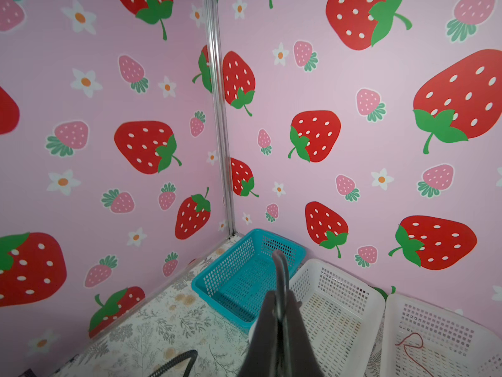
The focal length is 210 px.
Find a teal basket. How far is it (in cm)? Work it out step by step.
Location: (232, 284)
Endpoints: (217, 310), (276, 235)
Apparent size = sqrt((276 - 217)**2 + (310 - 235)**2) = 95 px
Actual size ~ 35.4 cm
Depth = focal length * actual size / apparent size = 210 * 35.4 / 95 = 78.3 cm
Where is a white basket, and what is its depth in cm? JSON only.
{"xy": [462, 351], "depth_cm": 57.5}
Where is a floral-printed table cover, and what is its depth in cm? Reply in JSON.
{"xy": [176, 325], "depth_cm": 66.0}
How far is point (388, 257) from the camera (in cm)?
69.7
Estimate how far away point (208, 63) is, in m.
0.81
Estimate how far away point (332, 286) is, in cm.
72.7
